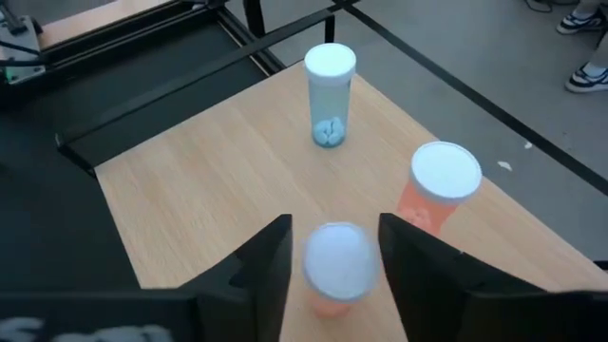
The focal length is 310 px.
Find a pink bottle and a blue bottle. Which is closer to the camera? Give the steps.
Pink bottle: pixel (334, 266), depth ≈ 10.1 cm
Blue bottle: pixel (331, 95), depth ≈ 16.4 cm
Compare the depths: 10.1 < 16.4
Closer to the camera: pink bottle
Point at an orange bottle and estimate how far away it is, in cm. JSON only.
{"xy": [439, 194], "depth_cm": 11.5}
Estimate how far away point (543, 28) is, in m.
1.85
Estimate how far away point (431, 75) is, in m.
1.69
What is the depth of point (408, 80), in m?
1.67
